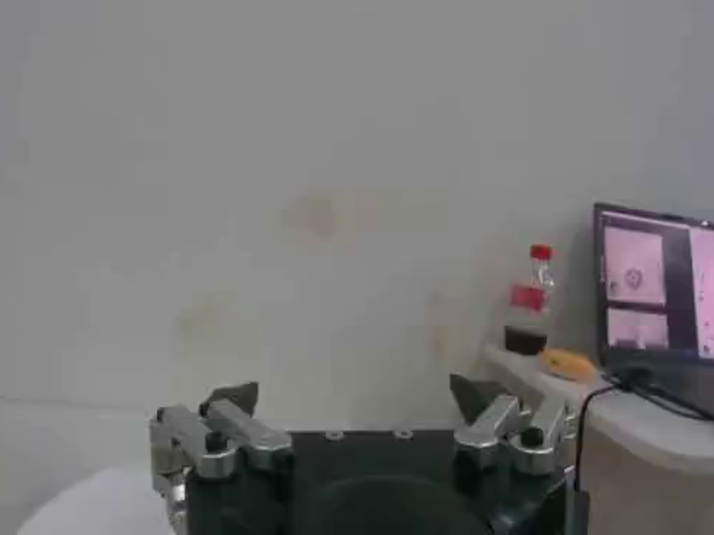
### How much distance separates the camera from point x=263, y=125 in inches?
26.5

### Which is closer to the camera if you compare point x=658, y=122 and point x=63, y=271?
point x=63, y=271

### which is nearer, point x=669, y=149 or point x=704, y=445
point x=704, y=445

